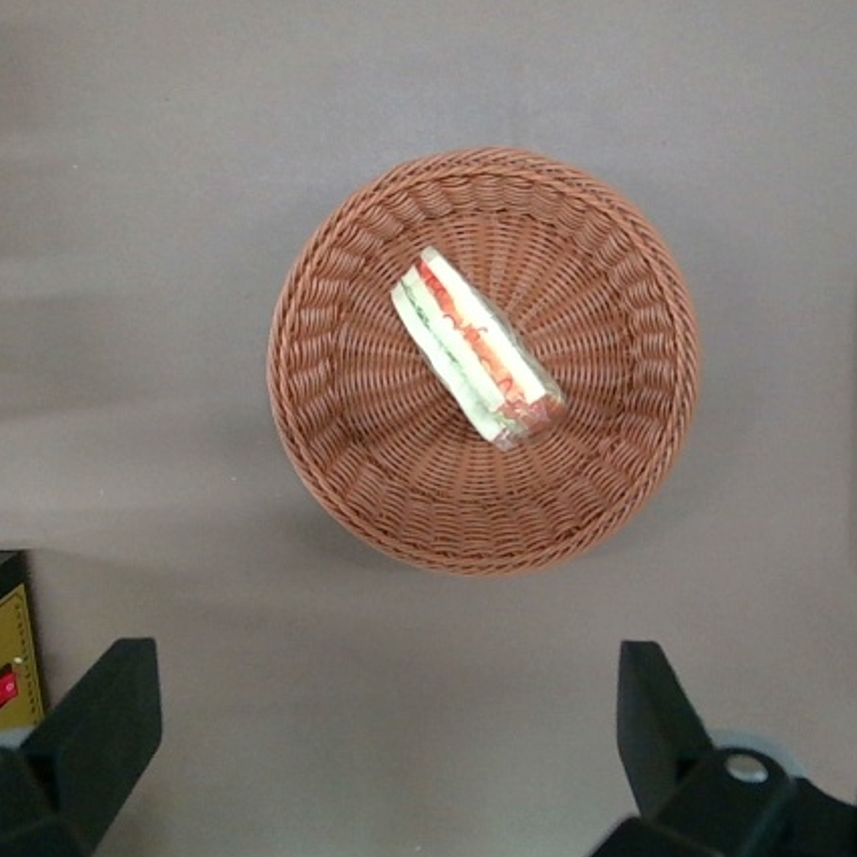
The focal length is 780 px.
Does steering the gripper right carry it toward the sandwich?
A) Yes B) No

A

what vertical direction in the picture gets the gripper away from the sandwich, down or up?
A) up B) down

B

To line up with the basket at (349, 454), does the gripper go right or left?
A) right B) left

B

